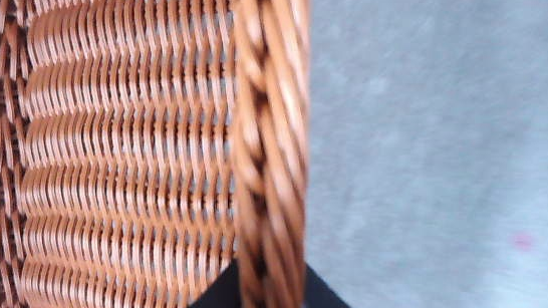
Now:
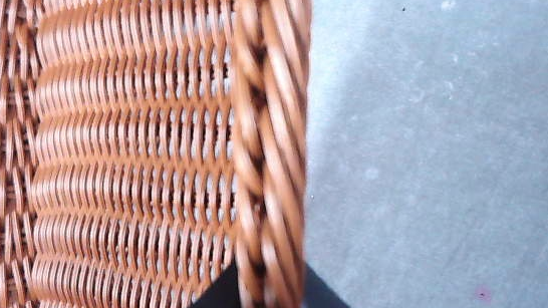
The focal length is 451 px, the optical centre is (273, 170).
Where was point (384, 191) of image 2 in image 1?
[397, 110]
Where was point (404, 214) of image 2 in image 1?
[424, 142]
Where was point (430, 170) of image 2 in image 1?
[457, 79]
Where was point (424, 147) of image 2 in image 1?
[449, 47]
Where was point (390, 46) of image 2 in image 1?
out of view
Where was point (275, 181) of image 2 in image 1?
moved
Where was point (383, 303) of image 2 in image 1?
[399, 255]
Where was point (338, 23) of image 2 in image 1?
out of view
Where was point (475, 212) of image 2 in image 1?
[515, 137]
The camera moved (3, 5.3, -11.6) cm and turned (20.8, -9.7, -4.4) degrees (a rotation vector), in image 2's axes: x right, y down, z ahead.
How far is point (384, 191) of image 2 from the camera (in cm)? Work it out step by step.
Same point in image 1: (397, 110)
Lens distortion: small
Without the rotation = (397, 110) rotated by (-20.8, 9.7, 4.4) degrees = (487, 292)
Disparity in x = 487 - 384 = 103 px
Pixels from centre = 487 - 273 = 214 px
Depth = (focal length * move right - pixels from centre * move ahead) / disparity = (451 * 3 - 214 * (-11.6)) / 103 = (1353 - (-2482.4)) / 103 = 3835.4 / 103 = 37.2 cm
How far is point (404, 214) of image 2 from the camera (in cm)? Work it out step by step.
Same point in image 1: (424, 142)
Lens distortion: small
Without the rotation = (424, 142) rotated by (-20.8, 9.7, 4.4) degrees = (522, 332)
Disparity in x = 522 - 404 = 118 px
Pixels from centre = 522 - 273 = 249 px
Depth = (focal length * move right - pixels from centre * move ahead) / disparity = (451 * 3 - 249 * (-11.6)) / 118 = (1353 - (-2888.4)) / 118 = 4241.4 / 118 = 35.9 cm
